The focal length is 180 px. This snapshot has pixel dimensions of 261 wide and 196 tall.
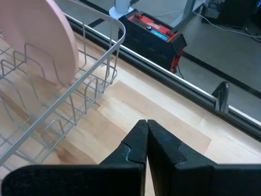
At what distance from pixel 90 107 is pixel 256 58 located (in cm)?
193.0

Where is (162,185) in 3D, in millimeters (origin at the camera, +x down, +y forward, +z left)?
(35, 71, -13)

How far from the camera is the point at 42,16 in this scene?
247 millimetres

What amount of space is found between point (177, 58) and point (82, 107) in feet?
3.527

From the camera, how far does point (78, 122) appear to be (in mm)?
333

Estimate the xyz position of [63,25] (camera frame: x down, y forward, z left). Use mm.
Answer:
(-94, 230, 87)

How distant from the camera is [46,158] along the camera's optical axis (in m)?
0.294

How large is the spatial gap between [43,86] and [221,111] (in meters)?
0.362

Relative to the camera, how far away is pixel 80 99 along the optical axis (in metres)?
0.361

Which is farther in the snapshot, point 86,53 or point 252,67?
point 252,67

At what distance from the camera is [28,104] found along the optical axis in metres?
0.350

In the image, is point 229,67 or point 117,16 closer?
point 229,67

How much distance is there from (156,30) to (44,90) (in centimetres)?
103.4

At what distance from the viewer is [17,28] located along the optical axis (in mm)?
295

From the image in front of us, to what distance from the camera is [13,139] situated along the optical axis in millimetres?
309

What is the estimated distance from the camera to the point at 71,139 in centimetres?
31.5

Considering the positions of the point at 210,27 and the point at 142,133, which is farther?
the point at 210,27
